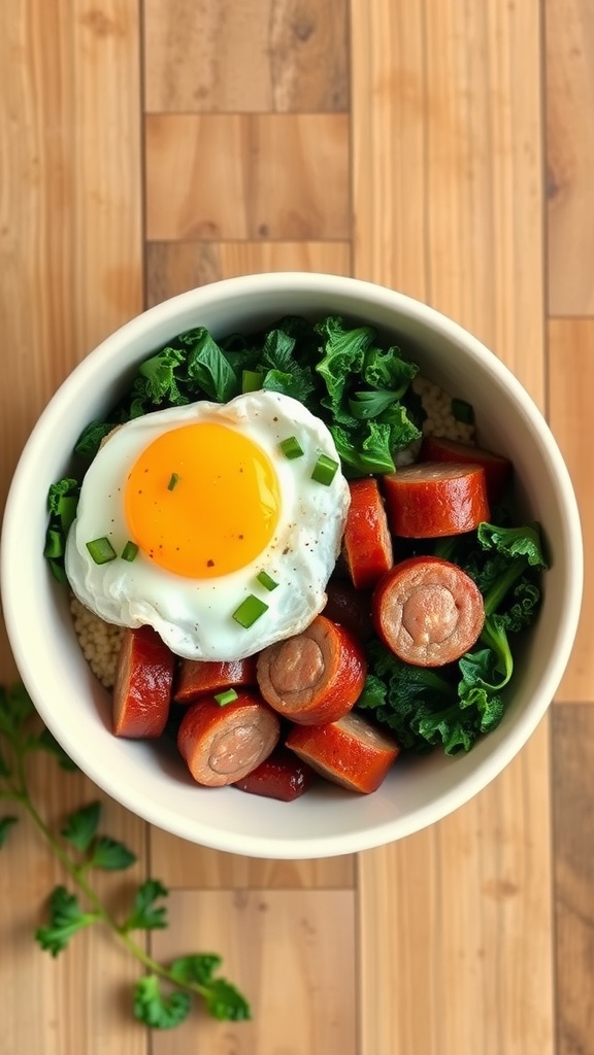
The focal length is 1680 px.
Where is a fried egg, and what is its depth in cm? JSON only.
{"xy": [211, 524], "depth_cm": 50.9}
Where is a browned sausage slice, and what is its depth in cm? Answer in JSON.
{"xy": [312, 673], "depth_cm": 51.4}
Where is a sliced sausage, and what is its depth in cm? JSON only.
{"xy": [141, 685], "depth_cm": 52.4}
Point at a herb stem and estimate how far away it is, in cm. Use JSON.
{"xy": [89, 889], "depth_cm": 59.4}
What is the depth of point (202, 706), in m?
0.527
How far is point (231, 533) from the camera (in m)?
0.508
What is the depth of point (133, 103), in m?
0.588
